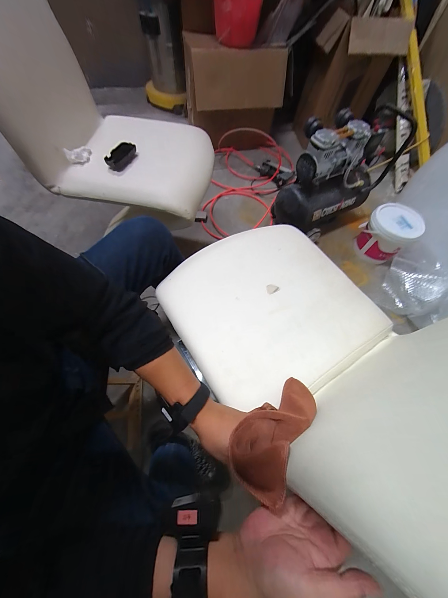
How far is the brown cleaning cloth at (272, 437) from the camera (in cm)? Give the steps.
Edges: (293, 378), (251, 493)
Physical span ≈ 18.6 cm
Apparent span = √((293 - 251)² + (493 - 378)²) = 122 px
Focal length ≈ 220 px
Distance from the camera = focal length × physical span / apparent span = 220 × 18.6 / 122 = 33.5 cm
